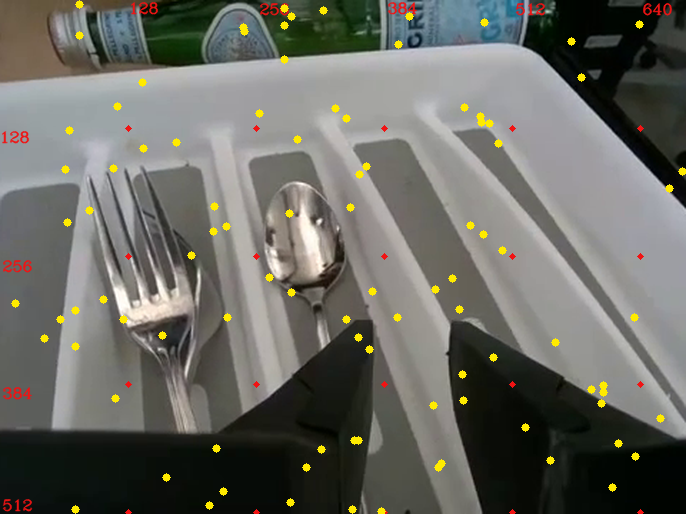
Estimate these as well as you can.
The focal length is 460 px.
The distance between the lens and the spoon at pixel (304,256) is 19.5 cm.
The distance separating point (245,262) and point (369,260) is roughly 5.7 cm.
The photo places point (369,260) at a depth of 20.5 cm.
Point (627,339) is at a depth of 20.5 cm.
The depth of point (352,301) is 19.8 cm.
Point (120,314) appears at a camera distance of 16.9 cm.
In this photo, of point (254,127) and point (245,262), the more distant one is point (254,127).
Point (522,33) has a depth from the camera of 26.6 cm.
